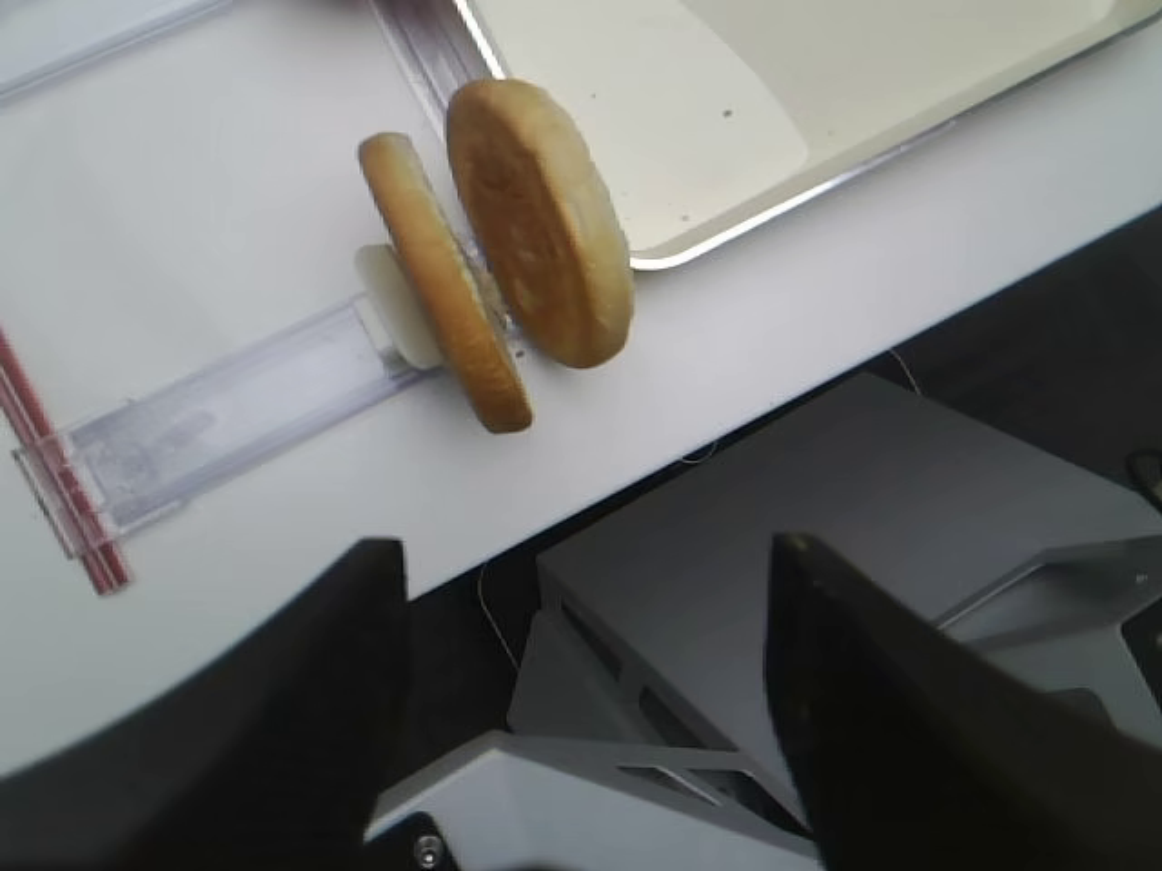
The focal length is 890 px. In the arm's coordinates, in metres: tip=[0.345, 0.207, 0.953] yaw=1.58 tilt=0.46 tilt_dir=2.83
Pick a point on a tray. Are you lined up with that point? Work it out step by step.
Tray: pixel (719, 109)
Going straight down, the gripper lands at: (499, 505)
Offset right in the picture ≈ 0.080 m
Offset up in the picture ≈ 0.142 m
Picture right, in the arm's axes = (cos(yaw), sin(yaw)) = (cos(1.58), sin(1.58)) = (-0.009, 1.000)
Picture up, in the arm's axes = (-sin(yaw), cos(yaw)) = (-1.000, -0.009)
Move = offset right × picture right + offset up × picture up = 0.080 × (-0.009, 1.000) + 0.142 × (-1.000, -0.009) = (-0.143, 0.079) m
Target = tip + move = (0.345, 0.207) + (-0.143, 0.079) = (0.202, 0.286) m
Distance to move = √((-0.143)² + 0.079²) = 0.163 m
Lined up (within 0.02 m)? 0.163 ≥ 0.02, so no
